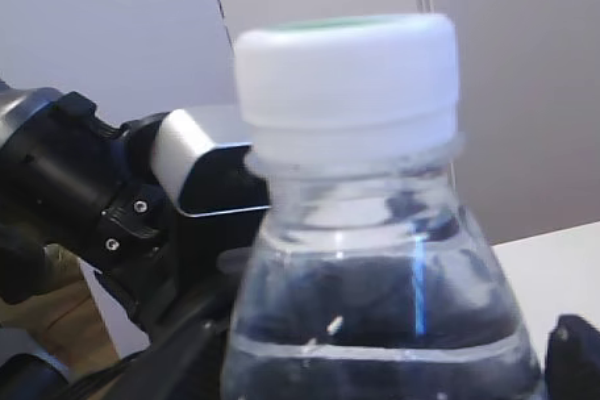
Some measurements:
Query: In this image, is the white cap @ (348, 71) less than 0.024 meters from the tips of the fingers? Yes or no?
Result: no
